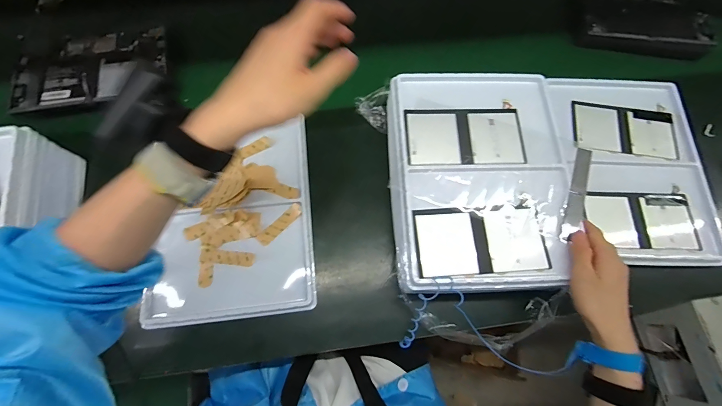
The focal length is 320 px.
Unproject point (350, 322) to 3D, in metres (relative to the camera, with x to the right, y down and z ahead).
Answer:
(-0.015, 0.172, 0.466)

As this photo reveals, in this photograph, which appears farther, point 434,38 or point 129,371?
point 434,38

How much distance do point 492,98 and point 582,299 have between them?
0.310 meters

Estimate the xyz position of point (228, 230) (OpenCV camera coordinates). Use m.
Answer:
(-0.203, 0.042, 0.498)

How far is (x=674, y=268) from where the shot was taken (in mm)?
517

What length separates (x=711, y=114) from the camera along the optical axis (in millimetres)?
615

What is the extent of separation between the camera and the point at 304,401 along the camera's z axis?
472mm

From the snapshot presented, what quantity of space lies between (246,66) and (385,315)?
36.2 cm

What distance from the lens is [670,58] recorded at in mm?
637

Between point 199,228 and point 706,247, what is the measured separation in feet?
2.598

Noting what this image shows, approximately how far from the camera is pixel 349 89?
592mm

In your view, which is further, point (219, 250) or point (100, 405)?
point (219, 250)

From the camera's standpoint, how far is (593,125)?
570 millimetres

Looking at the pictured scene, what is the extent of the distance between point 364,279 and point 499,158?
268 millimetres

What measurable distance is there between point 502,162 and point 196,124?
39.7 centimetres

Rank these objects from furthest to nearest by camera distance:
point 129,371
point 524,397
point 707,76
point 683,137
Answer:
point 524,397 → point 707,76 → point 683,137 → point 129,371

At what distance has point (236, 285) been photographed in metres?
0.477

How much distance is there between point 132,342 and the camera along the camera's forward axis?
45.7 centimetres

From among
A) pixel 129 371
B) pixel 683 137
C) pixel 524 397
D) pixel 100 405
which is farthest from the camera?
pixel 524 397

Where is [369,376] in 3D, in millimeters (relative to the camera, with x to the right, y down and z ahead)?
(13, 283, 527)

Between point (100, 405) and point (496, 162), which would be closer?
point (100, 405)

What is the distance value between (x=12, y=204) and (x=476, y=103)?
63.9 cm

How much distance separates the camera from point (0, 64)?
64.3 cm
